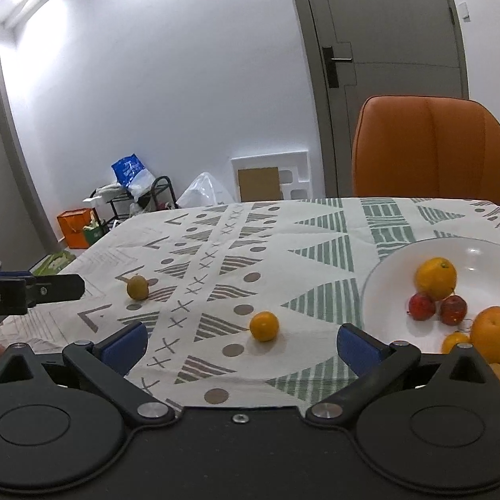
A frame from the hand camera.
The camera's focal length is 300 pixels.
width across the small orange near [264, 326]: 1.0 inches
sensor-to-white plate near [387, 270] distance: 9.2 inches
